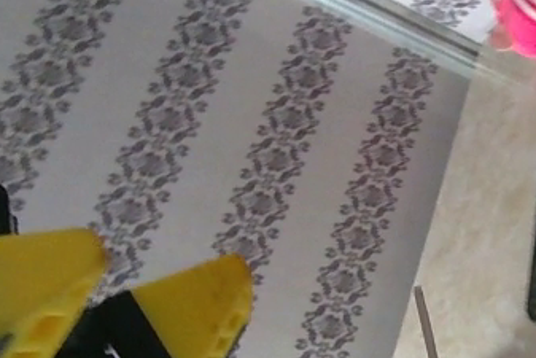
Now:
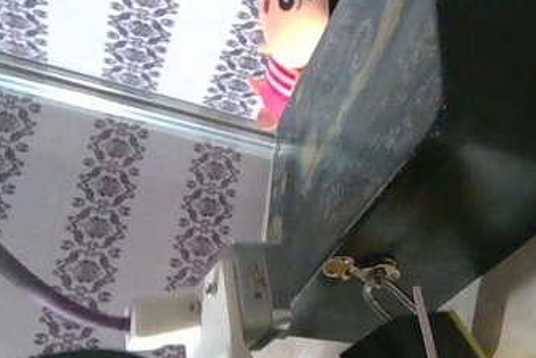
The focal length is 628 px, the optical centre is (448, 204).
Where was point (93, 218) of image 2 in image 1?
[289, 108]
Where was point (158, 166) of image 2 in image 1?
[355, 65]
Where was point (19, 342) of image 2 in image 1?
[210, 218]
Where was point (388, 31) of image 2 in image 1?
out of view
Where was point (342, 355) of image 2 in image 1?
moved
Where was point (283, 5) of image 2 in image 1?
out of view
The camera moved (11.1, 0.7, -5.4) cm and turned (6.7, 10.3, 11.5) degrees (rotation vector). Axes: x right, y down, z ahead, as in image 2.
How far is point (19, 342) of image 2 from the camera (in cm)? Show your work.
In image 1: (210, 218)
Lens distortion: too large to triangulate
Estimated depth ≈ 74.0 cm
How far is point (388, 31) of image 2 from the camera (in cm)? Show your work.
In image 1: out of view, so can't triangulate
Estimated depth ≈ 28.8 cm
